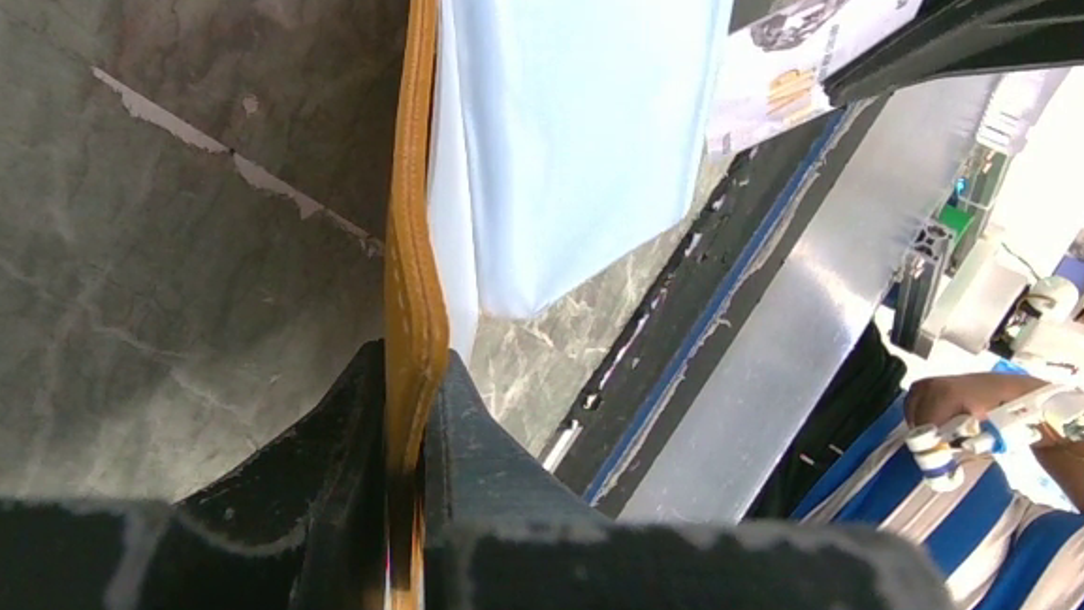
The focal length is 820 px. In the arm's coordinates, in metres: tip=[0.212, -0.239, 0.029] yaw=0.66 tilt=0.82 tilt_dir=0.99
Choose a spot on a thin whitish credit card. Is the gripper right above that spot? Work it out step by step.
Thin whitish credit card: pixel (797, 46)
Going straight down, the gripper lands at: (332, 302)
Gap right in the picture ≈ 0.117 m
Gap up in the picture ≈ 0.030 m
Picture right, in the arm's axes = (cos(yaw), sin(yaw)) = (cos(0.66), sin(0.66)) = (0.790, 0.613)
Picture up, in the arm's axes = (-sin(yaw), cos(yaw)) = (-0.613, 0.790)
Move = gap right × picture right + gap up × picture up = 0.117 × (0.790, 0.613) + 0.030 × (-0.613, 0.790) = (0.074, 0.095) m
Target = tip + move = (0.212, -0.239) + (0.074, 0.095) = (0.286, -0.144) m
Distance to move = √(0.074² + 0.095²) = 0.120 m
Lined up (within 0.02 m)? 0.120 ≥ 0.02, so no
